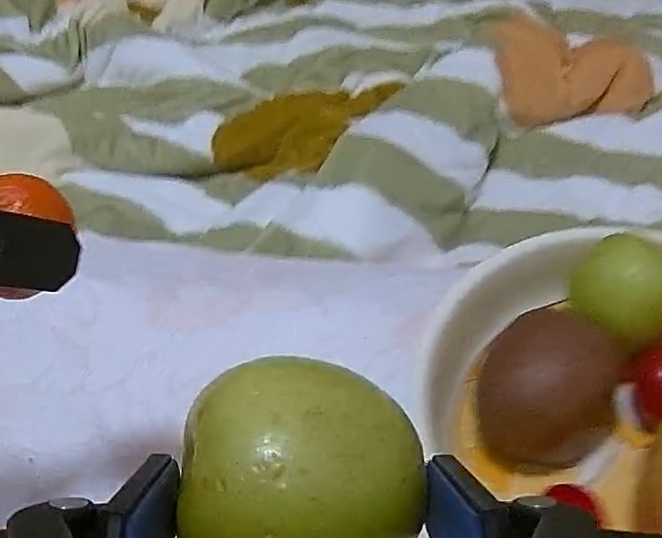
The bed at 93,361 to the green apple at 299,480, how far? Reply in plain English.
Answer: The distance from the bed at 93,361 to the green apple at 299,480 is 229 millimetres.
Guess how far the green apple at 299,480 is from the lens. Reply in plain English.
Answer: From the lens, the green apple at 299,480 is about 117 millimetres away.
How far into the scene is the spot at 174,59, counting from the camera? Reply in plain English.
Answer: The spot at 174,59 is at a depth of 858 millimetres.
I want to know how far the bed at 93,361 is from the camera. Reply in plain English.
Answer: In this image, the depth of the bed at 93,361 is roughly 321 millimetres.
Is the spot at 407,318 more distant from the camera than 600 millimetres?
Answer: No.
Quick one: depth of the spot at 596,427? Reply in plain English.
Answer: Relative to the camera, the spot at 596,427 sits at a depth of 263 millimetres.
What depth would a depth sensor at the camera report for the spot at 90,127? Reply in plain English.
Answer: The camera is separated from the spot at 90,127 by 760 millimetres.
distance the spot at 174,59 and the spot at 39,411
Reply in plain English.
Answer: distance from the spot at 174,59 to the spot at 39,411 is roughly 646 millimetres
